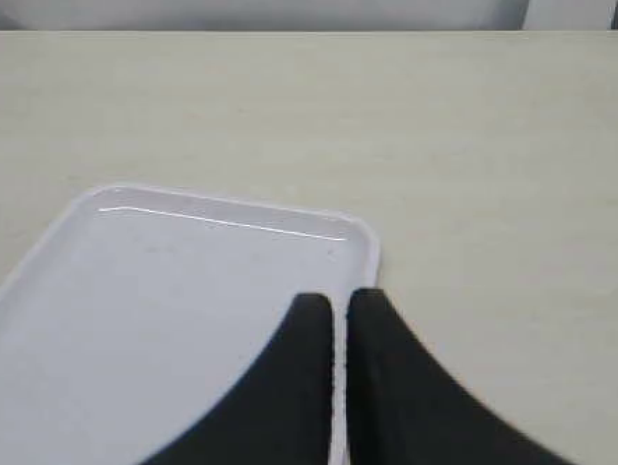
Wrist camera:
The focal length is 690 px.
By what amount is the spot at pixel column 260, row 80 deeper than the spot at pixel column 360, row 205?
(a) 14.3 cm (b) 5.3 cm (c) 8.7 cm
(a) 14.3 cm
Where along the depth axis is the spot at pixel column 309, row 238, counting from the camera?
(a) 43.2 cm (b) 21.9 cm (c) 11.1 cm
(a) 43.2 cm
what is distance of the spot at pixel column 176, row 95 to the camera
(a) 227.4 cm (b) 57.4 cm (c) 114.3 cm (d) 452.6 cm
(b) 57.4 cm
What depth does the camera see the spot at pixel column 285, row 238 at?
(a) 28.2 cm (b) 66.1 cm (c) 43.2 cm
(c) 43.2 cm
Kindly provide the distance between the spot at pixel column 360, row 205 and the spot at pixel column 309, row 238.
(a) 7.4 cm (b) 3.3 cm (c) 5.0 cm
(c) 5.0 cm
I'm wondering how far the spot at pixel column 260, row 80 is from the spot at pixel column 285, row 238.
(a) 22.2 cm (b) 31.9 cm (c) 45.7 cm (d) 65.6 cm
(a) 22.2 cm
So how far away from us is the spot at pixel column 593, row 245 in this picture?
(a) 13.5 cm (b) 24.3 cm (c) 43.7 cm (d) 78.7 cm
(c) 43.7 cm
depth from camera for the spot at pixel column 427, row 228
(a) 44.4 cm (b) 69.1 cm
(a) 44.4 cm
